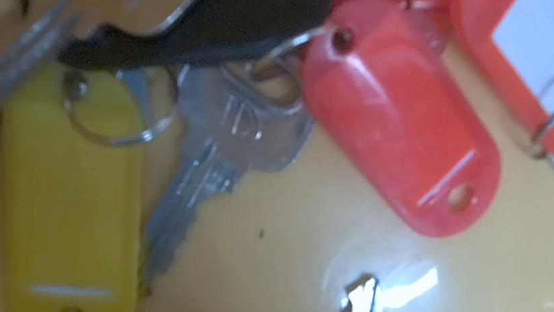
the red-tagged key located at 384,97 width, estimated (centimetres): 2
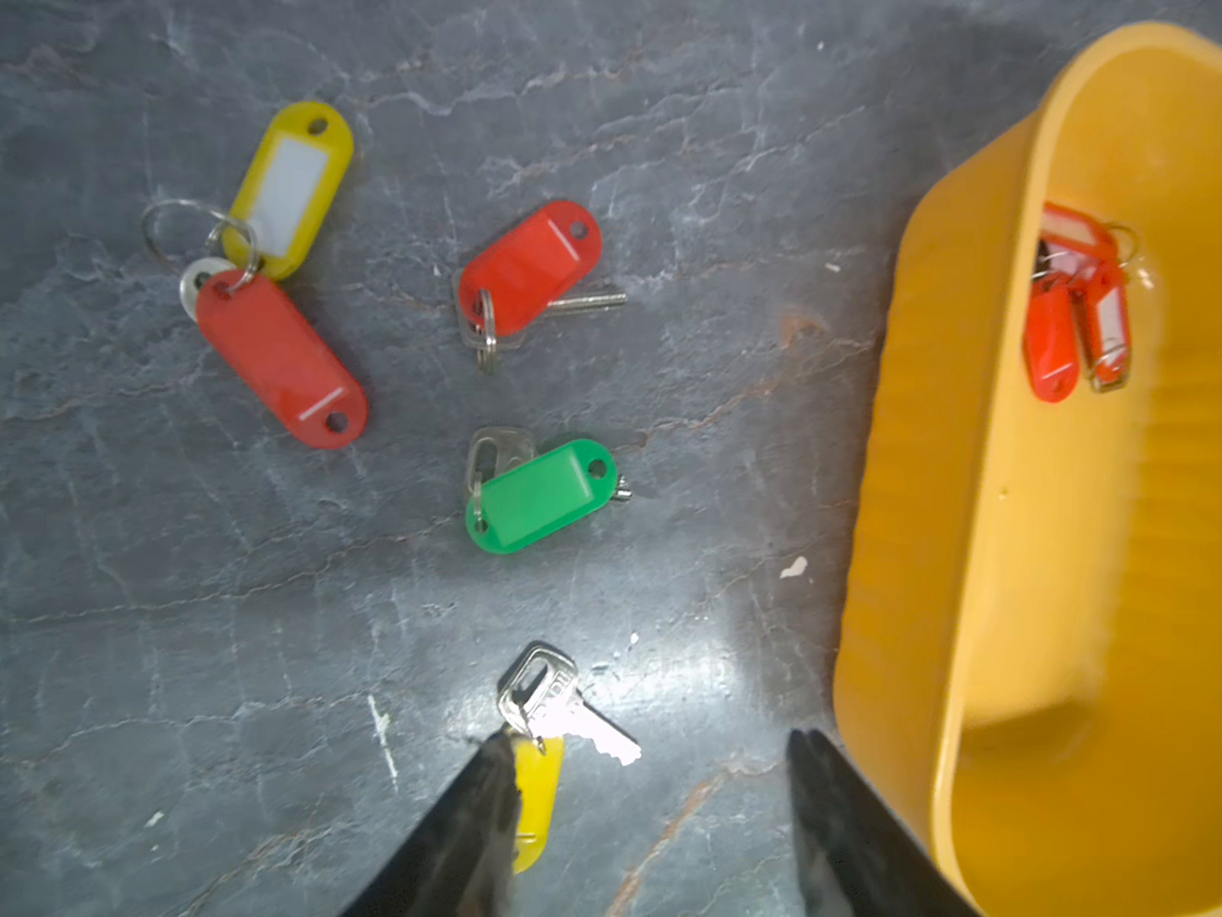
the yellow-tagged key located at 288,189 width, estimated (centimetres): 2
